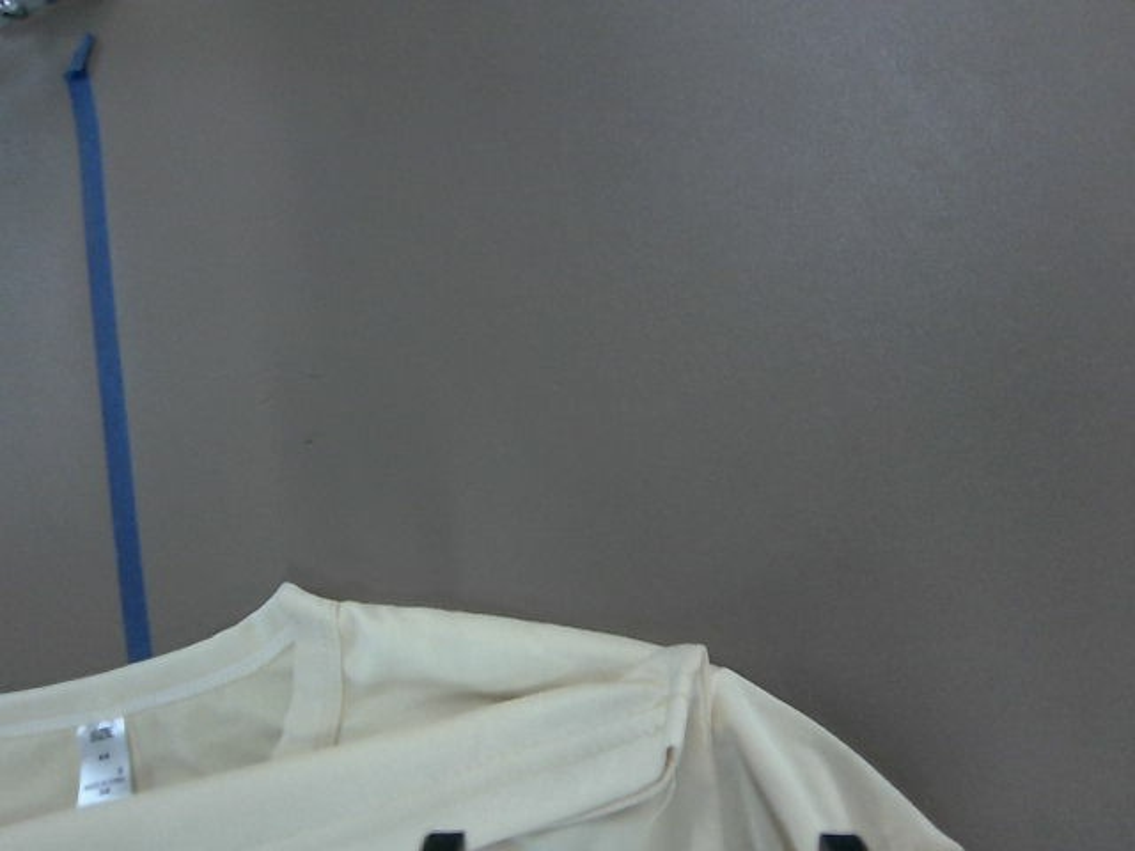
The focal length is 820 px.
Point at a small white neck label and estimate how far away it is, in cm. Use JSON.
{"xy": [103, 754], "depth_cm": 27.3}
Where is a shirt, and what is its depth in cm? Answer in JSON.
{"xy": [325, 726], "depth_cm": 25.3}
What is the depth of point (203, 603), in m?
0.272
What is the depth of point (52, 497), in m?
0.293
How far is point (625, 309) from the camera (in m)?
0.246
